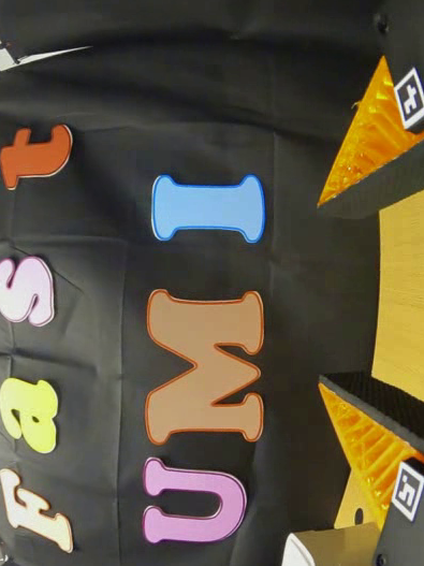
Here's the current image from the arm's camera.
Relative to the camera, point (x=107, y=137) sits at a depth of 30.6 inches.
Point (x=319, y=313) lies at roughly 29.9 inches from the camera.
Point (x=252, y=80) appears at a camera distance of 29.2 inches.
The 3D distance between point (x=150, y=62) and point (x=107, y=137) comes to 9.0 inches.
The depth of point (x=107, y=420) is 30.7 inches.
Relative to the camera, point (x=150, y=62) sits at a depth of 29.5 inches.
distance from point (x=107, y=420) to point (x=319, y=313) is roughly 24.5 inches
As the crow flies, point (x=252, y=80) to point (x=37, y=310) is 32.7 inches.
